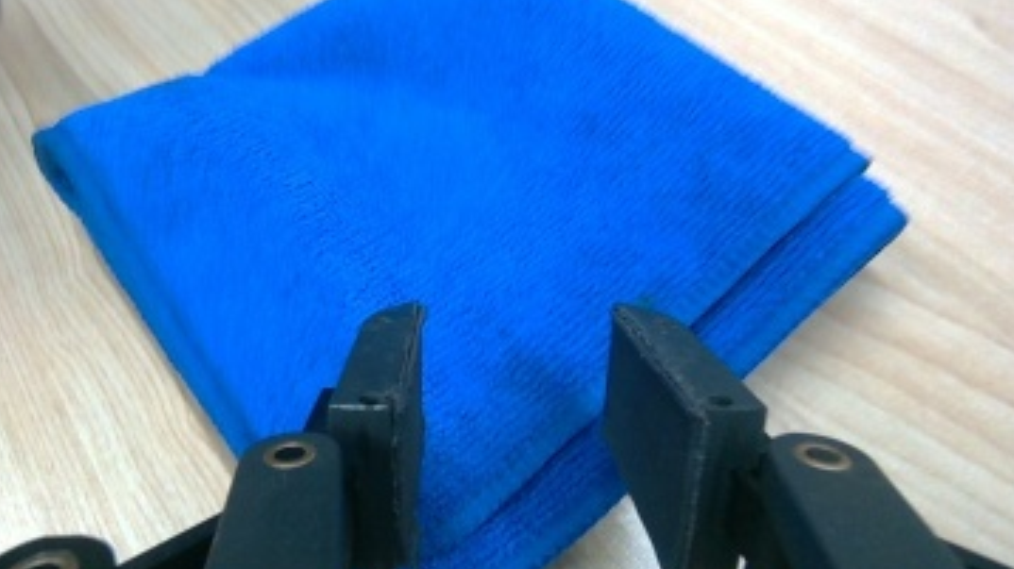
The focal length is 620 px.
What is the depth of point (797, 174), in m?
0.133
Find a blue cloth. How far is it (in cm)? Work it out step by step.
Pixel: (471, 148)
Opposite edges: (208, 413), (714, 60)
Apparent span = sqrt((714 - 208)^2 + (413 - 60)^2) = 617 px
Real span: about 14.1 cm
Depth = focal length * real span / apparent span = 620 * 14.1 / 617 = 14.2 cm
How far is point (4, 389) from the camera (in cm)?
15.1
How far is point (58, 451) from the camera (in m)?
0.142
